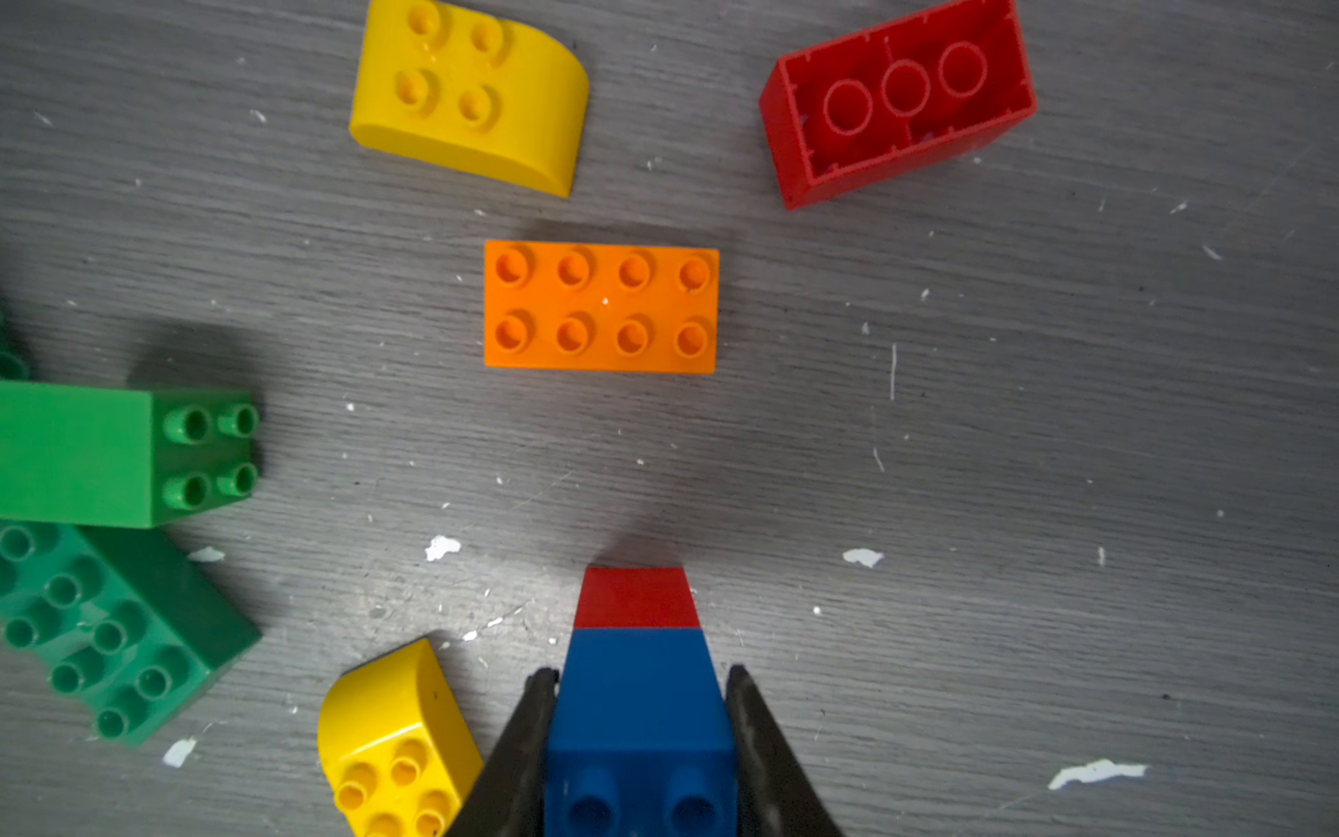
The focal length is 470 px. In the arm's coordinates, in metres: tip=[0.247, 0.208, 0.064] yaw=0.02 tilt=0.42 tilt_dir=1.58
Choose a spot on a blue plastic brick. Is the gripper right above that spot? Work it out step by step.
Blue plastic brick: at (643, 695)
Spot straight below the gripper: (648, 690)
Error right in the picture: about -0.001 m
Error up in the picture: about 0.005 m
Picture right, in the arm's axes = (cos(yaw), sin(yaw)) = (cos(0.02), sin(0.02)) = (1.000, 0.020)
Picture up, in the arm's axes = (-sin(yaw), cos(yaw)) = (-0.020, 1.000)
Move = error right * picture right + error up * picture up = -0.001 * (1.000, 0.020) + 0.005 * (-0.020, 1.000) = (-0.001, 0.005) m
Target = tip + move = (0.247, 0.208) + (-0.001, 0.005) = (0.246, 0.213) m
Distance to move = sqrt((-0.001)^2 + 0.005^2) = 0.005 m
Lined up (within 0.02 m)? 0.005 < 0.02, so yes
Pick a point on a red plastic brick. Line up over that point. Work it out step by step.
Red plastic brick: at (636, 598)
Spot straight below the gripper: (648, 690)
Error right in the picture: about -0.004 m
Error up in the picture: about 0.007 m
Picture right, in the arm's axes = (cos(yaw), sin(yaw)) = (cos(0.02), sin(0.02)) = (1.000, 0.020)
Picture up, in the arm's axes = (-sin(yaw), cos(yaw)) = (-0.020, 1.000)
Move = error right * picture right + error up * picture up = -0.004 * (1.000, 0.020) + 0.007 * (-0.020, 1.000) = (-0.004, 0.007) m
Target = tip + move = (0.247, 0.208) + (-0.004, 0.007) = (0.243, 0.215) m
Distance to move = sqrt((-0.004)^2 + 0.007^2) = 0.008 m
Lined up before moving (within 0.02 m)? 0.008 < 0.02, so yes
